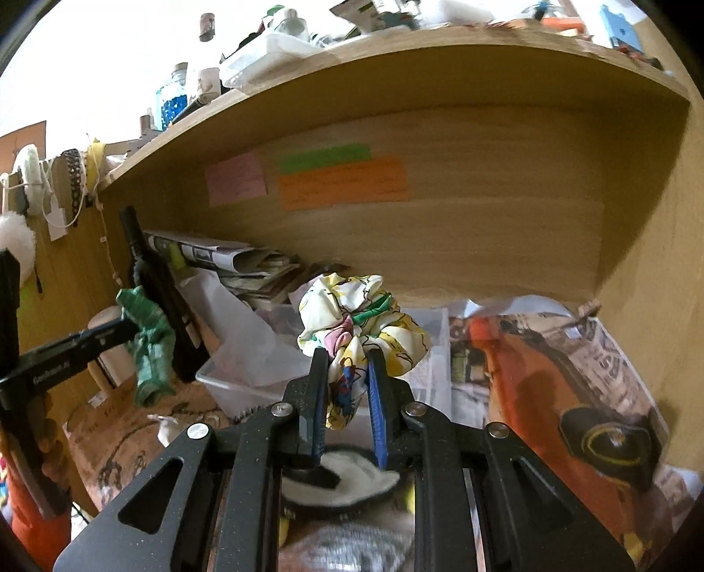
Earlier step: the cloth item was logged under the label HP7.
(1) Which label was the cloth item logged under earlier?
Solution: The cloth item was logged under the label HP7.
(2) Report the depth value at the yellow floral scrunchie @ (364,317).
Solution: Around 12.8 cm.
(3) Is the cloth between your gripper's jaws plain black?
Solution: No, it's multicoloured and patterned.
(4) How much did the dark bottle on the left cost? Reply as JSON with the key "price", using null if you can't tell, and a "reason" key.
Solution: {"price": null, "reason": "The photo doesn't show what the bottle cost."}
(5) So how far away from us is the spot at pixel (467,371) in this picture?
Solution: Around 31.0 cm.
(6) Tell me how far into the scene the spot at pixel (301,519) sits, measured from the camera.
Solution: Around 14.3 cm.
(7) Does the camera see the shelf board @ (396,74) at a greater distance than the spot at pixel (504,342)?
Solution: Nope.
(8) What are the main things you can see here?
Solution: Patterned cloth, clear plastic bin, dark bottle, green cloth, newspapers, sticky notes, wooden shelf.
